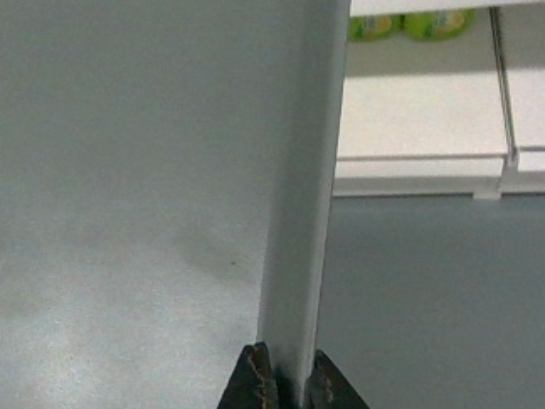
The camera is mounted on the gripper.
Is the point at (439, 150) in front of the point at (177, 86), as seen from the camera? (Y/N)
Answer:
N
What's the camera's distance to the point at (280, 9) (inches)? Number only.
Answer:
4.9
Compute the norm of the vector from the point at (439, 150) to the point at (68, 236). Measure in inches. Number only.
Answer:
32.9
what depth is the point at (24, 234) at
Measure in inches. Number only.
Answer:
4.5
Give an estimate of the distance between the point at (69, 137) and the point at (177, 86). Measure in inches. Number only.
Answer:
0.8
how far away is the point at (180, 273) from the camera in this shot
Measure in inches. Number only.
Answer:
4.3
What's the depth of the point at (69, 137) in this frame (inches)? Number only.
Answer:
4.7
